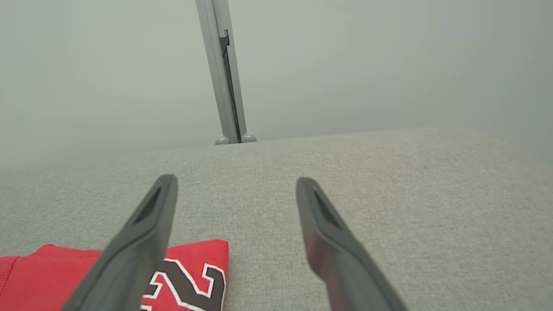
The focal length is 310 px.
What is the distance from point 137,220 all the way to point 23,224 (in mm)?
375

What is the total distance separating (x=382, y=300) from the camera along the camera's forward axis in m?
0.07

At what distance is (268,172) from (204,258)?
6.82 inches

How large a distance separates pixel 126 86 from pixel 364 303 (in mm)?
785

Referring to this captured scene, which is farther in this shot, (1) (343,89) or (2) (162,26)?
(1) (343,89)

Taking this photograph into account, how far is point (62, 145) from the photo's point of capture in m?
0.80

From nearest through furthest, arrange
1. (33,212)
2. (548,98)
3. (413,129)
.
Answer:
(33,212) < (413,129) < (548,98)

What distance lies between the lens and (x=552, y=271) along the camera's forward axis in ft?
0.80

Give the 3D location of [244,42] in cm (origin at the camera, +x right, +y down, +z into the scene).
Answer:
(-7.2, -25.0, 67.5)

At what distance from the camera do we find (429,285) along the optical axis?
0.24m

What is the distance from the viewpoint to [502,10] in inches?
25.20

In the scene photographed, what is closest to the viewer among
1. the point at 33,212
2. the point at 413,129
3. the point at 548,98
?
the point at 33,212

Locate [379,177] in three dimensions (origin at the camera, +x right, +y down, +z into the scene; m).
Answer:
(0.116, 0.025, 0.363)

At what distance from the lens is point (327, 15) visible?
2.126 feet

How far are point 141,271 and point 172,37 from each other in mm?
692

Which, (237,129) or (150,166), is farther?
(237,129)

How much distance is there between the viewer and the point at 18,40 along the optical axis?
657mm

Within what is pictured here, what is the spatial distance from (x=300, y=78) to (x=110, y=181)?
1.559ft

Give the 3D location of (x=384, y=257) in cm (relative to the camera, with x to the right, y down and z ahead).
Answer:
(9.0, 8.6, 26.2)

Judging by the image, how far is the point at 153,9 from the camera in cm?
63.5

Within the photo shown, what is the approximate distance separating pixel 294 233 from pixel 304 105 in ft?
1.64

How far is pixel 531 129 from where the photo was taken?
0.77 meters

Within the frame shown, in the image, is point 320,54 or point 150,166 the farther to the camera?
point 320,54
